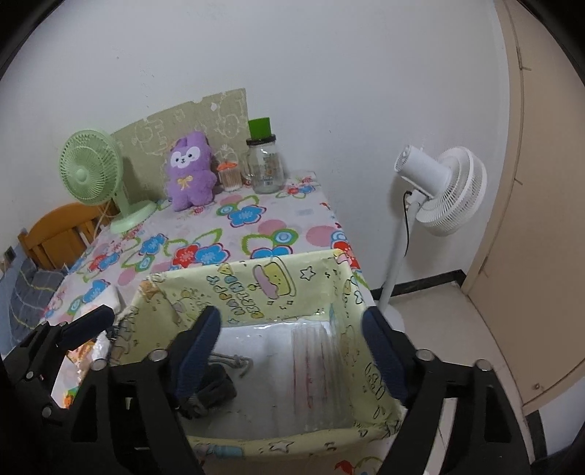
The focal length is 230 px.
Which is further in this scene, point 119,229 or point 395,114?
point 395,114

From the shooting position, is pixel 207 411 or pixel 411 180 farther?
pixel 411 180

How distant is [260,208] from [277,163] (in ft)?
0.400

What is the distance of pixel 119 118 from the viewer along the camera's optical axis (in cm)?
46.5

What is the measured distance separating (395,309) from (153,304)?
3.648 ft

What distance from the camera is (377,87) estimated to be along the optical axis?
0.499m

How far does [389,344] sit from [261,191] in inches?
20.14

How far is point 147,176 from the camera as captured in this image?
0.605 metres

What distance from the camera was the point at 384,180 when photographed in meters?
0.690

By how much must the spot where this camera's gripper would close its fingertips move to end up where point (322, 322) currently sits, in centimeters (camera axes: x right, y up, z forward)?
(3.2, -4.0, 10.2)

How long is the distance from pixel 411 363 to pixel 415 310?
3.825 feet

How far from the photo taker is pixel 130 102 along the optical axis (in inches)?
17.50

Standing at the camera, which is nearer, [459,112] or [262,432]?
[262,432]

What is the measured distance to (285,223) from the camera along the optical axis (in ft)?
1.391

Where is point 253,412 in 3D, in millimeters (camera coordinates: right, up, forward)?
(-34, -148, 166)

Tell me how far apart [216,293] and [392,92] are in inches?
27.93

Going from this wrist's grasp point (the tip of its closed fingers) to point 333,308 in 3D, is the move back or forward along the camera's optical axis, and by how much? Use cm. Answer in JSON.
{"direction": "forward", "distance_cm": 7.1}

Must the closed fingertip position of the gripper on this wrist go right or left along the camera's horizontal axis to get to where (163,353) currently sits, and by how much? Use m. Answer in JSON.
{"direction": "left", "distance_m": 0.050}

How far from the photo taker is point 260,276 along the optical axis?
197 mm

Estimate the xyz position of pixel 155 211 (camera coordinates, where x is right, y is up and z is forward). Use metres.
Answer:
(-0.402, 0.116, 0.578)

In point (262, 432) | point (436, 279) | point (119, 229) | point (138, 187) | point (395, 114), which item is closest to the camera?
point (262, 432)

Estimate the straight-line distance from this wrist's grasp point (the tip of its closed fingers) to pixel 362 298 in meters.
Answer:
0.052

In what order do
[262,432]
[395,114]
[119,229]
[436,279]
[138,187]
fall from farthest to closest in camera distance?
[436,279]
[138,187]
[395,114]
[119,229]
[262,432]

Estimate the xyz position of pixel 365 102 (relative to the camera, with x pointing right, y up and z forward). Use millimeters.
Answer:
(219, 434, 532)

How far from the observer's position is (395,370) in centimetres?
6.9

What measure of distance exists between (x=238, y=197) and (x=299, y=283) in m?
0.409

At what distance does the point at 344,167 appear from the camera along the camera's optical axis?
0.657 m
